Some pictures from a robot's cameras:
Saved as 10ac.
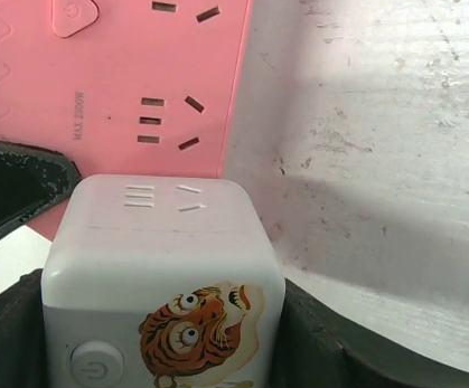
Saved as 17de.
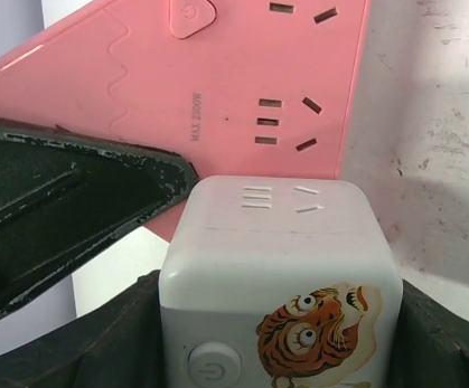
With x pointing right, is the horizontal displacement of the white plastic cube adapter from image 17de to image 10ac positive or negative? Negative
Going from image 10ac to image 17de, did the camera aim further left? Yes
